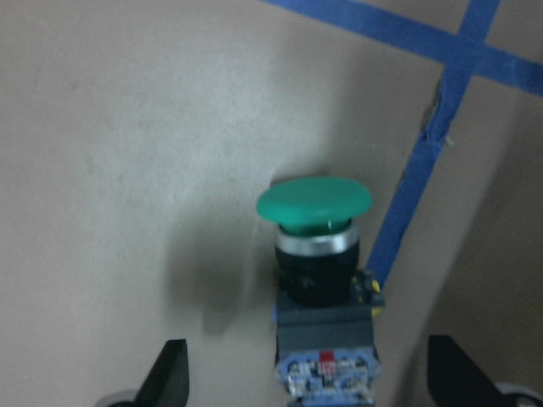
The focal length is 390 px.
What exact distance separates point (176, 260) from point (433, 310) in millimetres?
109

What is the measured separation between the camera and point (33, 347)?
0.579ft

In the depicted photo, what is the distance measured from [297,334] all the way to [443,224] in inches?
2.83

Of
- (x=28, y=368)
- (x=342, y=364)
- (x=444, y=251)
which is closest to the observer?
(x=342, y=364)

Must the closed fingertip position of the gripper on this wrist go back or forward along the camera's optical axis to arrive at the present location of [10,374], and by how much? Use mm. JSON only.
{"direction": "forward", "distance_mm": 20}

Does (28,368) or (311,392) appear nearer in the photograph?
(311,392)

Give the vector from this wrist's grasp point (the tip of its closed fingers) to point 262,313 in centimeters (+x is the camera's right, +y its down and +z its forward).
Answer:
(-1.7, -1.1, 0.7)

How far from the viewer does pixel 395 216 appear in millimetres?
155

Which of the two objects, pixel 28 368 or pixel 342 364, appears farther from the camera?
pixel 28 368

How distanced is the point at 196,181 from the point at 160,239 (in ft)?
0.095

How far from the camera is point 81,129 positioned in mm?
152

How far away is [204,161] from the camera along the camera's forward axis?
153 millimetres

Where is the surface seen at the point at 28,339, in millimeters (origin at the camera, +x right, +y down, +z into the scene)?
(-110, 60, 176)

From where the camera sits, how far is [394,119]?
0.146 m

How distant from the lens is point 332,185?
0.136m

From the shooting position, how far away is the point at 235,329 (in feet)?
0.557

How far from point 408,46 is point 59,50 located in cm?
12.7

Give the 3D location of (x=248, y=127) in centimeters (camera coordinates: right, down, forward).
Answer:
(-1.0, -2.9, 14.9)

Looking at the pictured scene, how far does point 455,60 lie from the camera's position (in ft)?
0.461

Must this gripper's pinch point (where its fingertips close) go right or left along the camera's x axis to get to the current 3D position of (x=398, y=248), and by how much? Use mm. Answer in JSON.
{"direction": "right", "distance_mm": 38}

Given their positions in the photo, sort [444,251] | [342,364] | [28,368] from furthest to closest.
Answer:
[28,368] → [444,251] → [342,364]

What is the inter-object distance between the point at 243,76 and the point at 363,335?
3.99 inches

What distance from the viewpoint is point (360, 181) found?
0.152m

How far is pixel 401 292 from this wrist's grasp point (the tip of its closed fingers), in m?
0.046

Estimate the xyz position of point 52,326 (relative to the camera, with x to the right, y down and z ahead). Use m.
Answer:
(-0.098, 0.053, 0.173)

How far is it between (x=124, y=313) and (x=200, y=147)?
0.263 ft

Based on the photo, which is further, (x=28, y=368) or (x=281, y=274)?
(x=28, y=368)
